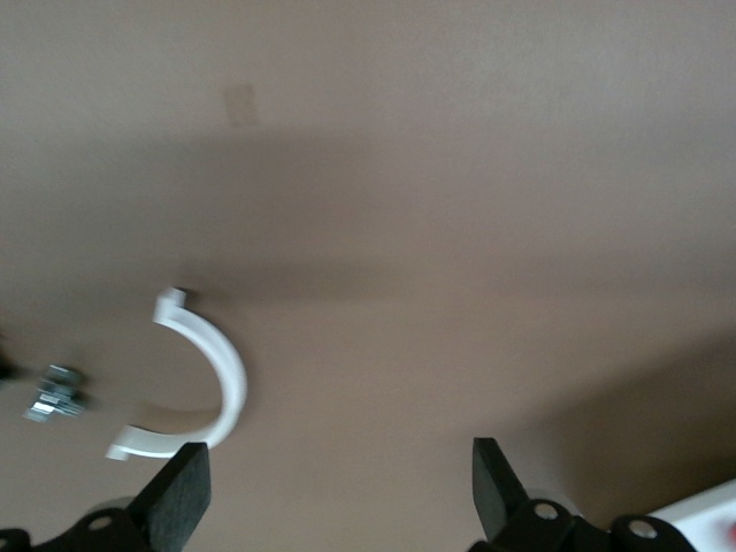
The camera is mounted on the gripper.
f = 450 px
**Need depth of the point at x=673, y=385 from the camera. (in inches) A rough figure will do. Just the number.**
16

**distance from camera to the point at x=414, y=66 in inches? A rough figure will do. Just the number.**
13

**How far away does the point at x=312, y=248 sit from the point where this was shot in inches? A rough figure will do. Just the number.**
15

**Along the viewing direction, how far away is the point at x=438, y=128 in inches? A rough figure will do. Just the number.**
13

**what is distance between the point at x=312, y=248 and the point at x=232, y=266
(in inches) A rough figure will do. Just the number.**
3

**Where along the depth axis is the point at x=685, y=165, counting from the camera in inches? A rough figure will do. Just the number.**
13

**What distance separates the point at x=362, y=144 from the camera in inches? A rough figure will do. Just the number.**
13

**Could you estimate how far the point at x=232, y=266 is from the camera in inches? A rough figure will do. Just the number.**
15

